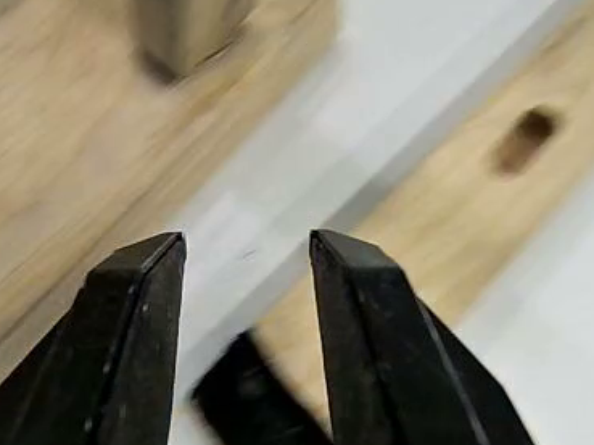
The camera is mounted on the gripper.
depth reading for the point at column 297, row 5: 6.3 inches.
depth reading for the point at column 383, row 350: 2.6 inches.
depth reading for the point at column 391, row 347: 2.6 inches.
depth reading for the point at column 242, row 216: 6.2 inches.
